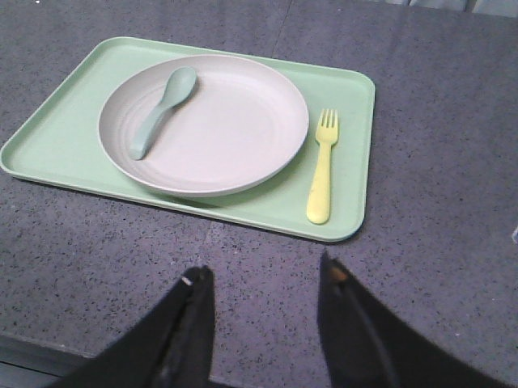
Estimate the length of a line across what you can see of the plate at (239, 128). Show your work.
Physical size ≈ 22.1 cm
Edge pixels: (99, 125), (307, 125)
Size in the image = 307 - 99 = 208 px
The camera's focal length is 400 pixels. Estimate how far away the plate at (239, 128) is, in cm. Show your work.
Distance = focal length * physical size / size in the image = 400 * 22.1 / 208 = 42.5 cm
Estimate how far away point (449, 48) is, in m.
0.58
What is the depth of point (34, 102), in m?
0.49
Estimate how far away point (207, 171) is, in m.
0.41
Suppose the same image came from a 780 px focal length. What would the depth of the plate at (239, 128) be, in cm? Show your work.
Distance = focal length * physical size / size in the image = 780 * 22.1 / 208 = 82.9 cm
